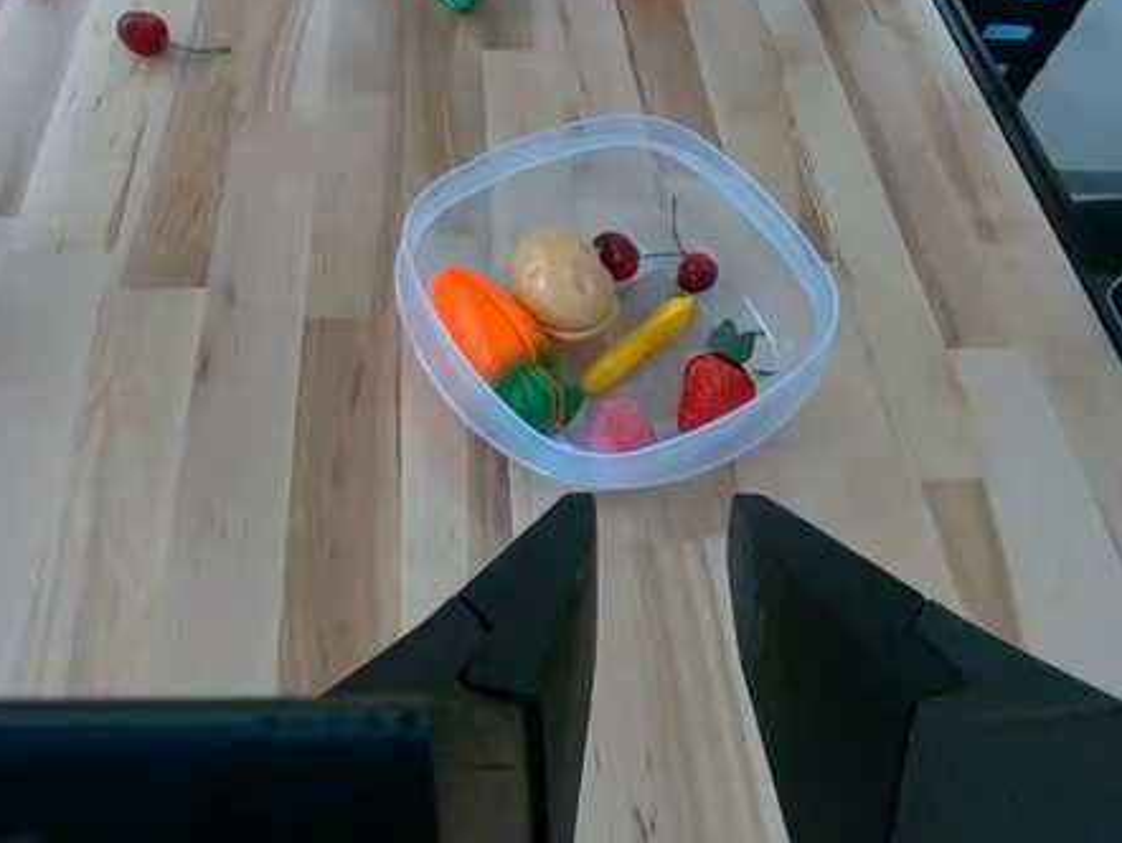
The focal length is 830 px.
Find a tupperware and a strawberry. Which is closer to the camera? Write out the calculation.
Tupperware: at (628, 173), depth ~ 45.2 cm
Strawberry: at (717, 384), depth ~ 34.9 cm
Comparison: 34.9 < 45.2
Closer: strawberry
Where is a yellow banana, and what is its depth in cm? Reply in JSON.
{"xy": [666, 321], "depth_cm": 38.7}
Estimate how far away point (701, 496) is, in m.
0.35
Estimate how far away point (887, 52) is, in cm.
55.0
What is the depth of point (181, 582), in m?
0.31
